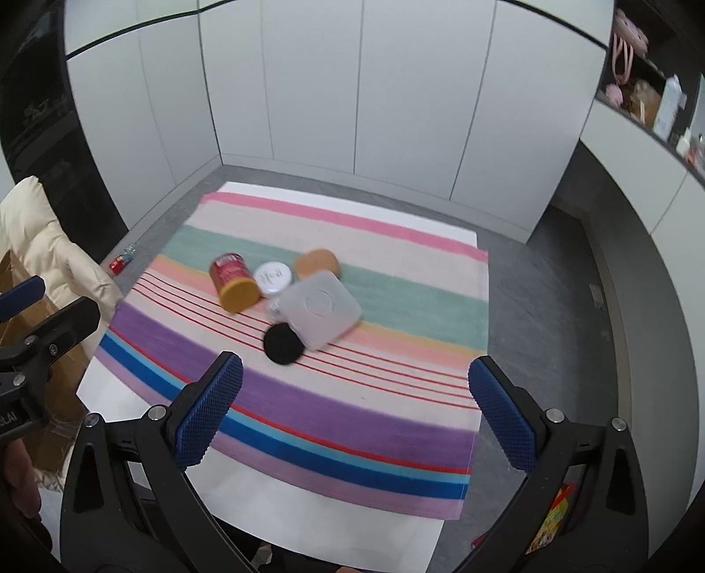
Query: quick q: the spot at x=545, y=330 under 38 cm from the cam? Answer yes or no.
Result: No
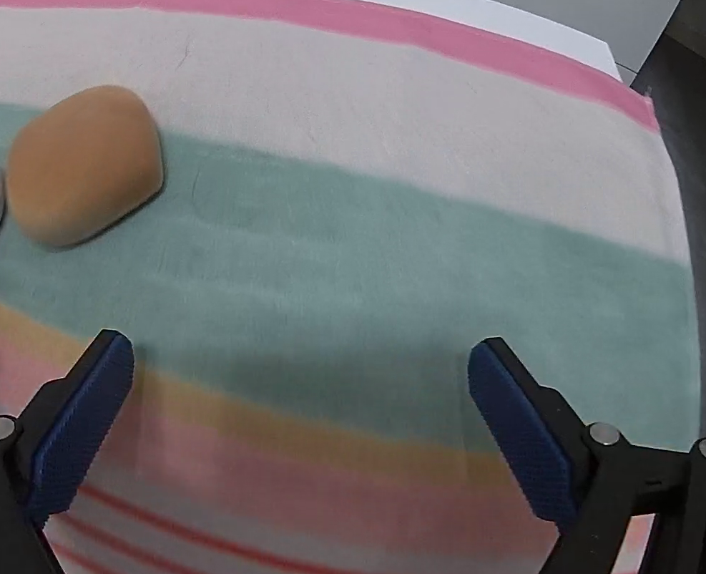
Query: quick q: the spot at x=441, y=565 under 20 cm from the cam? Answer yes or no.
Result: Yes
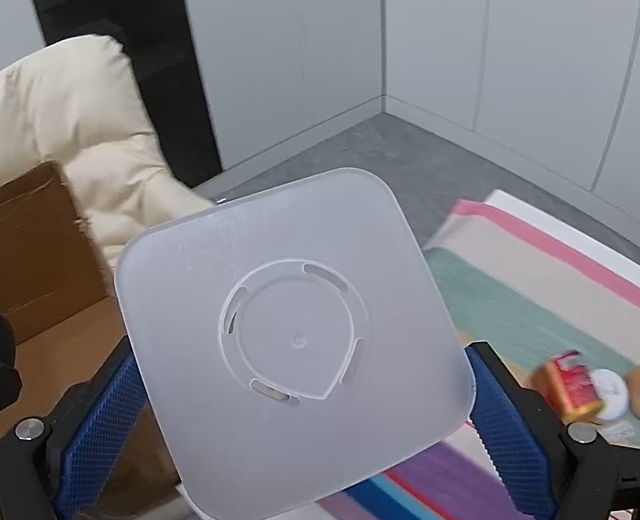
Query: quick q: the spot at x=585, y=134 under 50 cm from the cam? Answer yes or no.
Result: No
